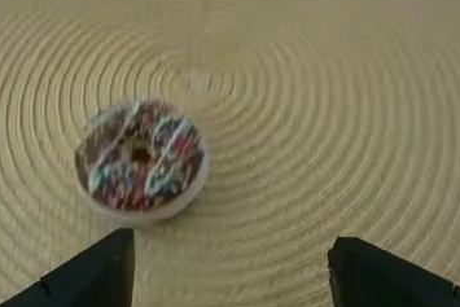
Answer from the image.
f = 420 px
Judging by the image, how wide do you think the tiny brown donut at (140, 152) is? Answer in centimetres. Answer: Roughly 4.7 centimetres.
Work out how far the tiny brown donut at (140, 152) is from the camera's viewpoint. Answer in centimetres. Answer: 14.8 centimetres.
